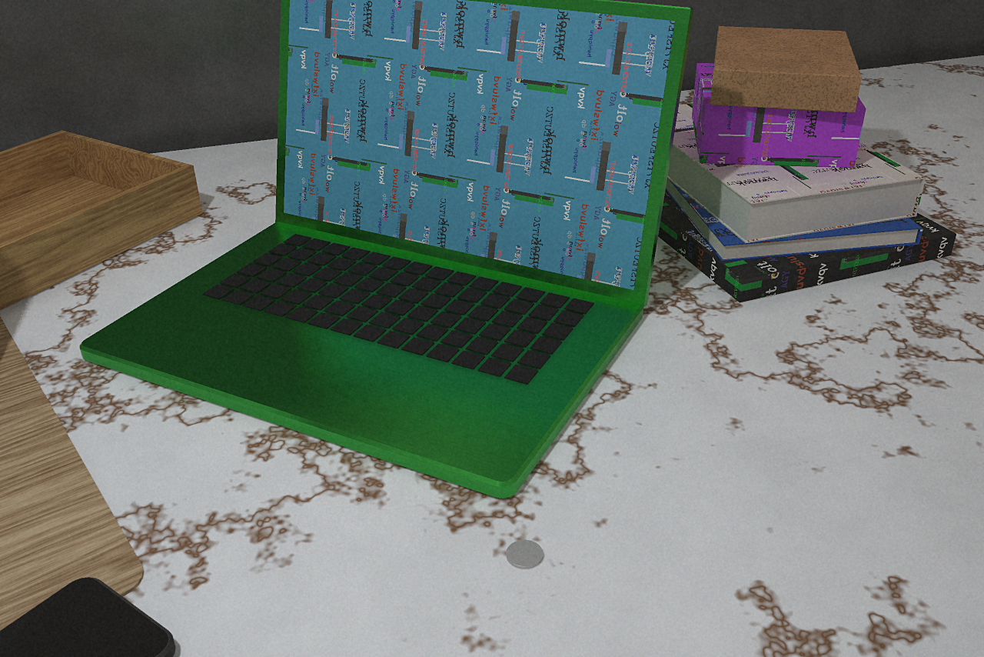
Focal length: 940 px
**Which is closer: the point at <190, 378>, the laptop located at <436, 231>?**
the point at <190, 378>

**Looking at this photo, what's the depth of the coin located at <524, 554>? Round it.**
47 centimetres

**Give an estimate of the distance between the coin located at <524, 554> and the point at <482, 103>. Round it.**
35 centimetres

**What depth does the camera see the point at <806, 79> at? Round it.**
69 centimetres

